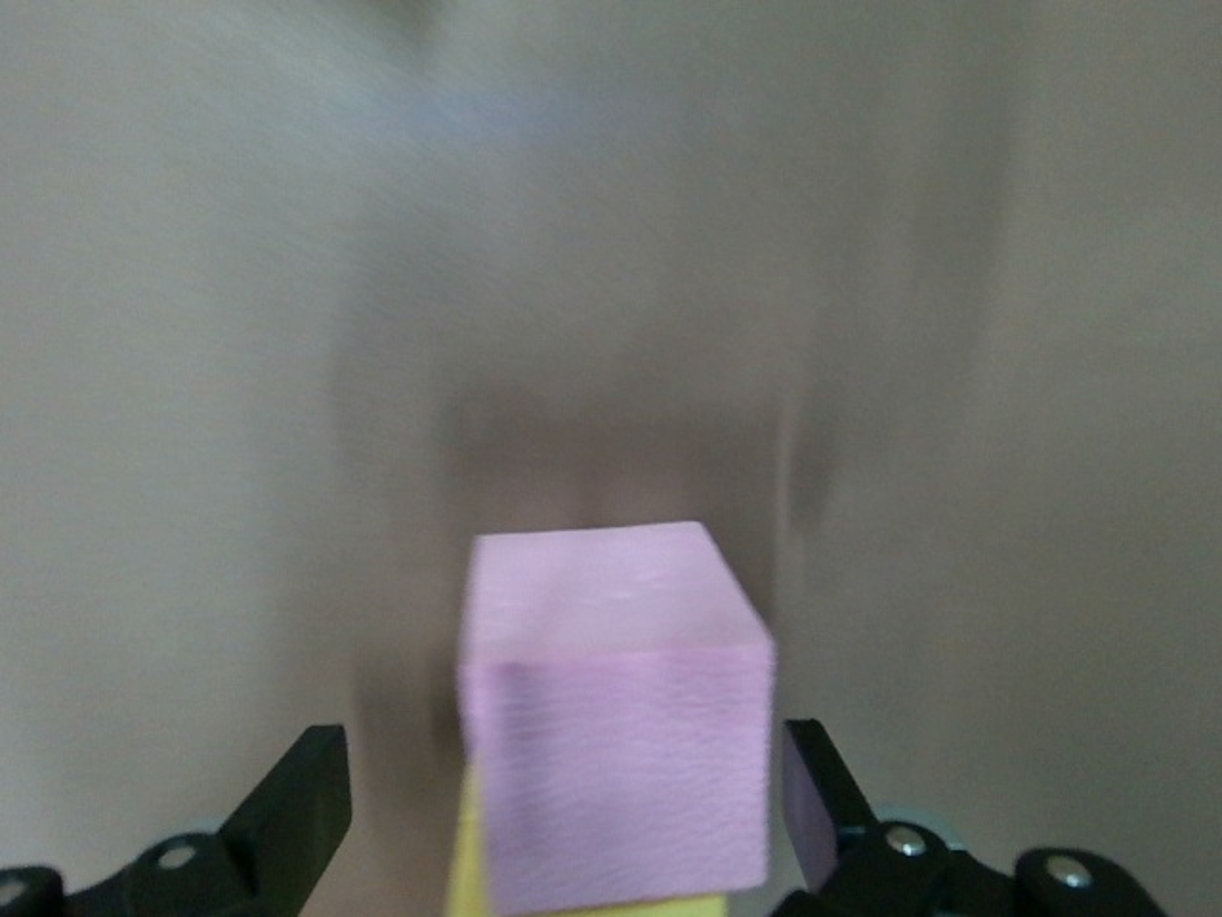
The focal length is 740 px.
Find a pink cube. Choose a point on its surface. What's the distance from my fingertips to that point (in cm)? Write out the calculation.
Where the fingertips would meet: at (566, 730), depth ≈ 16.4 cm
Pink cube: at (617, 658), depth ≈ 13.7 cm
Ahead = object depth - fingertip depth = 13.7 - 16.4 = -2.7 cm
Right of the fingertips ≈ 1.1 cm
Down from the fingertips ≈ -2.3 cm
Distance = sqrt(ahead^2 + right^2 + down^2) = sqrt((-2.7)^2 + 1.1^2 + (-2.3)^2) = 3.7 cm
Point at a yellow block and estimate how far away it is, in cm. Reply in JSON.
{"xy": [468, 889], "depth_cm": 18.0}
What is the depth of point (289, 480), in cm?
18.4
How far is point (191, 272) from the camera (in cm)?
16.8
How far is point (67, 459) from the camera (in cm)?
17.6
